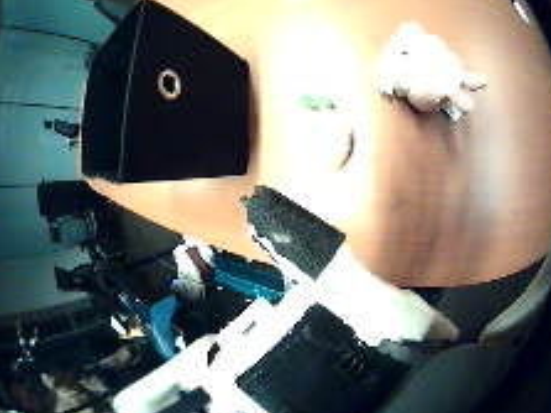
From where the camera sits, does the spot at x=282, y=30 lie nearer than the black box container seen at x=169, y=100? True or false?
false
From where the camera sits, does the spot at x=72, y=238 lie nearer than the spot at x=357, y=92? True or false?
false
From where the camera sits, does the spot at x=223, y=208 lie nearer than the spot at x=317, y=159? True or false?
false
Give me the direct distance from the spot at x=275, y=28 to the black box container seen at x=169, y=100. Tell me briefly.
approx 32.2 centimeters
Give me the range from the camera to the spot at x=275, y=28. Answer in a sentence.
It's about 30.6 centimeters away.
